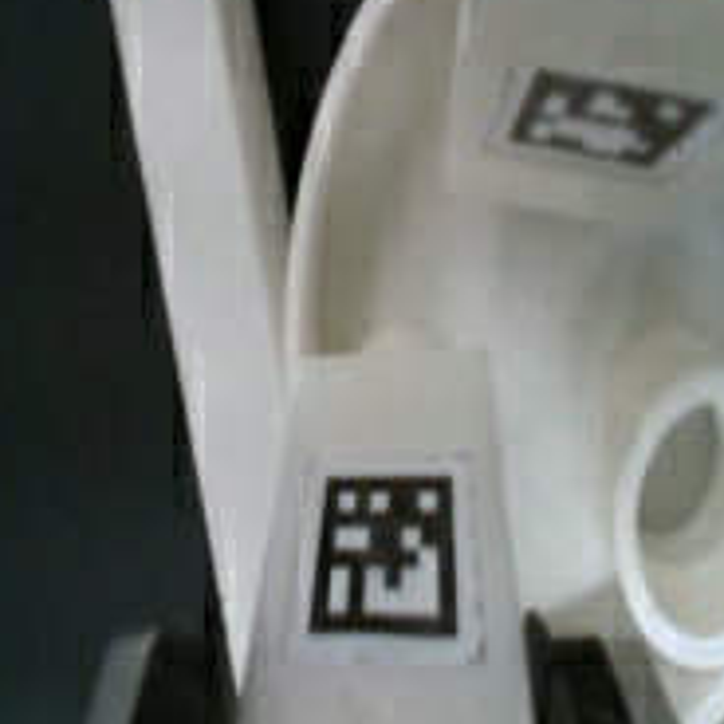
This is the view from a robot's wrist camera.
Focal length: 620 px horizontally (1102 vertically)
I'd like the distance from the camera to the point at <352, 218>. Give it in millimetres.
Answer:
About 136 mm.
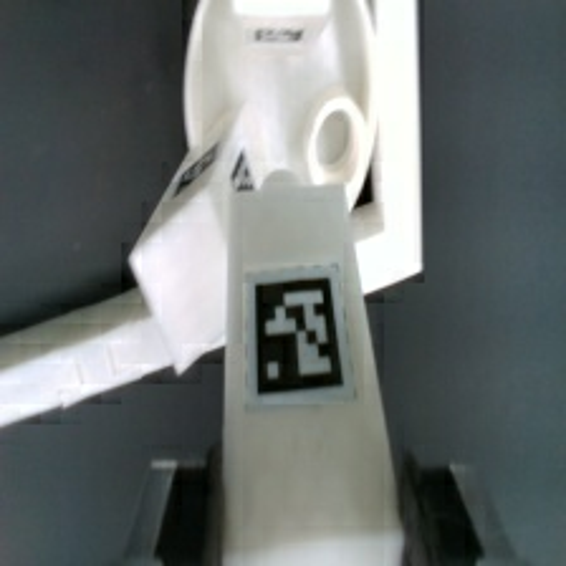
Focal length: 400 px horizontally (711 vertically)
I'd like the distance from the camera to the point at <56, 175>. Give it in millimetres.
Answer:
About 242 mm.
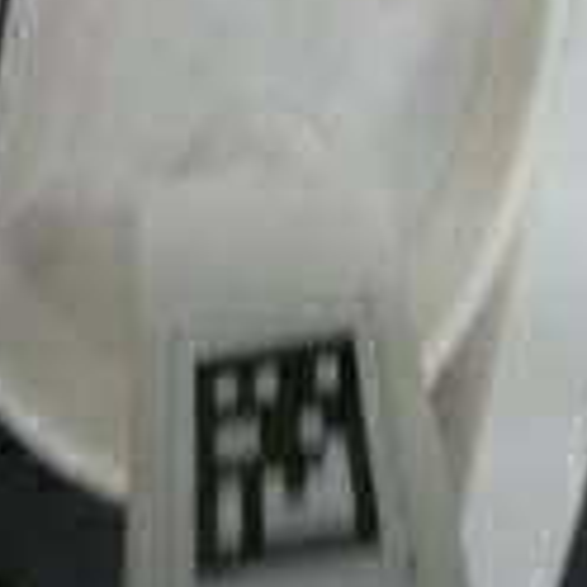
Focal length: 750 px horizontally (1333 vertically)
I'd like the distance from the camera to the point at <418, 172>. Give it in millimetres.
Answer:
About 136 mm.
